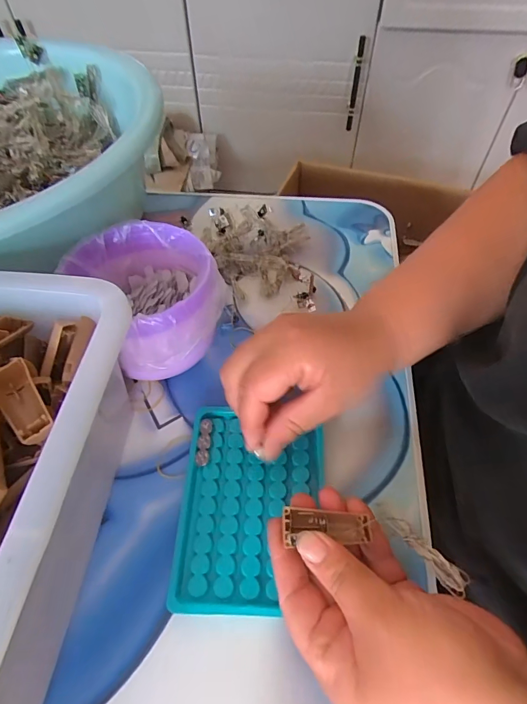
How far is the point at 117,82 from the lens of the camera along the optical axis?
1.402 feet

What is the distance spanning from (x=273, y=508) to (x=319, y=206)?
0.35 meters

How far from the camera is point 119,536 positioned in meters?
0.27

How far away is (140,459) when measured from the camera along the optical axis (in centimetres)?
29.7

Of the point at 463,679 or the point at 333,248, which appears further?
the point at 333,248

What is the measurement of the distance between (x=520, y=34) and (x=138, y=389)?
37.56 inches

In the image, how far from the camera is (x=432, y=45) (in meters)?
0.77

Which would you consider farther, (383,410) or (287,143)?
(287,143)

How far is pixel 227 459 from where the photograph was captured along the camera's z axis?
0.939ft

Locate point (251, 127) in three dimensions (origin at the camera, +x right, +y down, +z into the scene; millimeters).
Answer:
(-30, -543, 971)

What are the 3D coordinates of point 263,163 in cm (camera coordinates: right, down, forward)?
(-0.1, -47.6, 101.8)

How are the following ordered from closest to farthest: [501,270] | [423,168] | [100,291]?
[100,291], [501,270], [423,168]

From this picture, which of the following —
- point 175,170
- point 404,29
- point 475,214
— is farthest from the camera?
point 175,170

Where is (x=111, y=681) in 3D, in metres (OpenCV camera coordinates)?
(-0.085, 0.184, 0.224)

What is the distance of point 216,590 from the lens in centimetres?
24.0

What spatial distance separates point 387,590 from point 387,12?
918mm

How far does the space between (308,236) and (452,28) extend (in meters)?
0.65

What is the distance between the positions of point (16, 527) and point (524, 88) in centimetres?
112.3

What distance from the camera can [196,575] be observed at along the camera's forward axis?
244 mm

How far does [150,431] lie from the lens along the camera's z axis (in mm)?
310

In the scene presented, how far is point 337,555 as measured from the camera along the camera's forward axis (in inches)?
8.13

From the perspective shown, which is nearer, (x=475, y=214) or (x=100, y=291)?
(x=100, y=291)

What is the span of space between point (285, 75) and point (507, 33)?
1.415 ft
